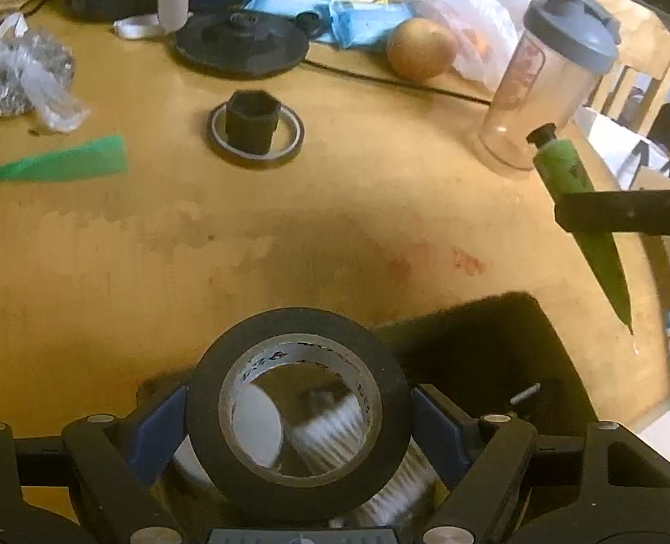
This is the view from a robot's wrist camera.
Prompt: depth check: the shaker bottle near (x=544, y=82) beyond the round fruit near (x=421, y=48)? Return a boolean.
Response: False

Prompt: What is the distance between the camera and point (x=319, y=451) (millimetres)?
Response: Approximately 218 mm

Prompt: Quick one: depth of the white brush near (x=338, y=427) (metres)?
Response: Approximately 0.228 m

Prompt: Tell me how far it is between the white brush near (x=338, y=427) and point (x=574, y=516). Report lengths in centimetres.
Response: Approximately 17.3 cm

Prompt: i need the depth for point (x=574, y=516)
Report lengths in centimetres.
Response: Approximately 6.3 cm

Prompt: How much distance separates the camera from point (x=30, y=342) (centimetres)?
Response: Approximately 23.6 cm

